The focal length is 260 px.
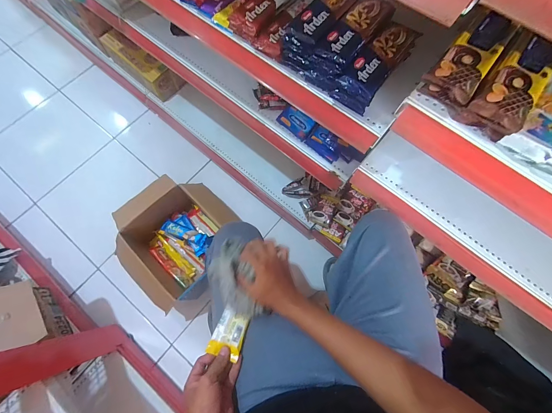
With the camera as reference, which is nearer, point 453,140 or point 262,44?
point 453,140

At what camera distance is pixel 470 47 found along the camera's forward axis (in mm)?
336

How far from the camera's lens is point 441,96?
345 mm

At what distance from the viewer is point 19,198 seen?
1.050 m

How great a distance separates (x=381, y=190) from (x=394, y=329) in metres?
0.273

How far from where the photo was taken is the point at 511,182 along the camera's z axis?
33.8 centimetres

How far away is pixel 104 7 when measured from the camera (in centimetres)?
81.3

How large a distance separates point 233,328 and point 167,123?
105.1 cm

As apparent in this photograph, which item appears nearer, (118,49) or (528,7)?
(528,7)

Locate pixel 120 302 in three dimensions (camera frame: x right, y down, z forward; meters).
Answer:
(-0.571, 0.351, 0.945)

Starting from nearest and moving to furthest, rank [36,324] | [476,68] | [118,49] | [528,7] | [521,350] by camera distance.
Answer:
[528,7] → [476,68] → [36,324] → [521,350] → [118,49]

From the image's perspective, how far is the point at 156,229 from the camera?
95.9 cm

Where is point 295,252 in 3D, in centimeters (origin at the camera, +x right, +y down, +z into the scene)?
(8.4, 19.5, 108.0)

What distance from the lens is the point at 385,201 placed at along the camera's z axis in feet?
1.843

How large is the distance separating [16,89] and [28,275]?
3.189 feet

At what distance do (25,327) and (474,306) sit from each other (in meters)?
1.237

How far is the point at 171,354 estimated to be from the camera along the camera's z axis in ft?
2.919

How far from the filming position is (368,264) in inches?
19.85

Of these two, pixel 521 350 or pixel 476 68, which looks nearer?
pixel 476 68

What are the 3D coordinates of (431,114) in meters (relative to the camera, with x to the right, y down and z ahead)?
(0.215, -0.128, 0.356)

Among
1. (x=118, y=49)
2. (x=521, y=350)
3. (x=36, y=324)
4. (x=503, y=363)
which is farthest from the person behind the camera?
(x=118, y=49)

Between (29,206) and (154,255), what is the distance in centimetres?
61.6

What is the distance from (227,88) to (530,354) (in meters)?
1.217
